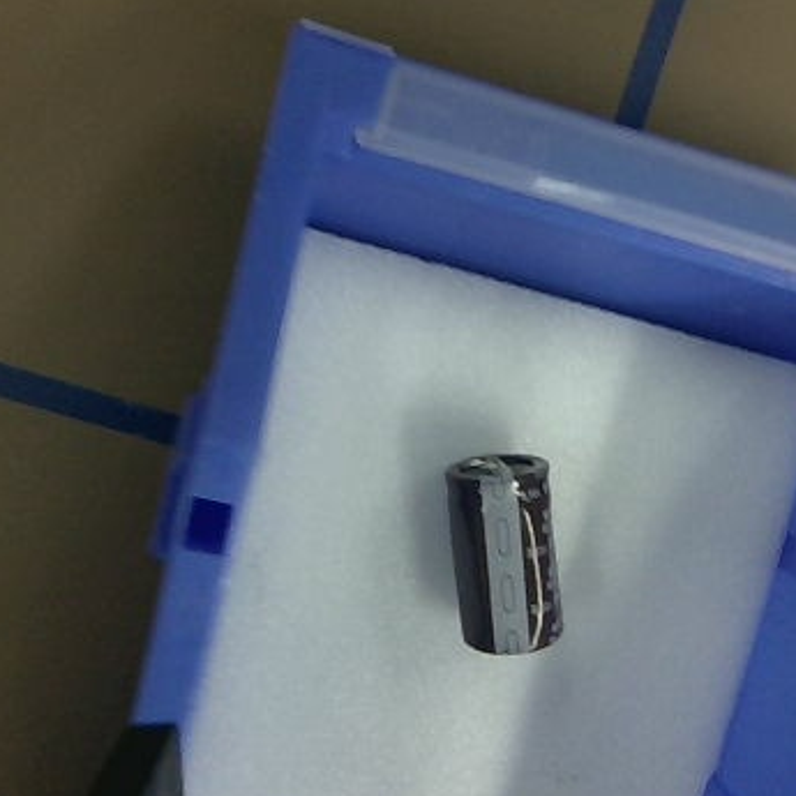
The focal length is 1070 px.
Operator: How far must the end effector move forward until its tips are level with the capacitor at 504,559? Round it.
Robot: 14 centimetres
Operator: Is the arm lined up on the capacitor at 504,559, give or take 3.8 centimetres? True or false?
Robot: true
